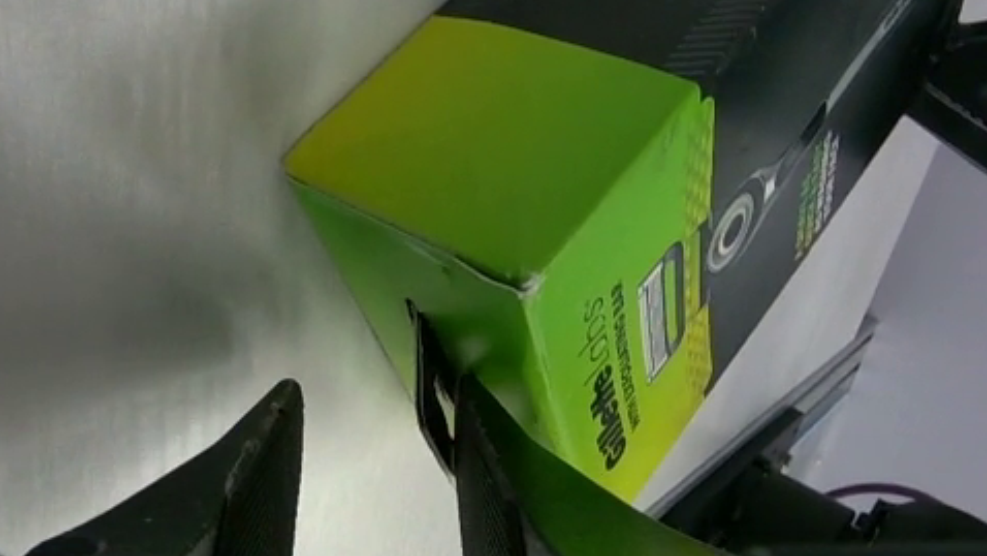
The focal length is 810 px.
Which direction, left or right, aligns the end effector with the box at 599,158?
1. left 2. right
2.
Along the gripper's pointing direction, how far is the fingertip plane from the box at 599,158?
0.9 cm.
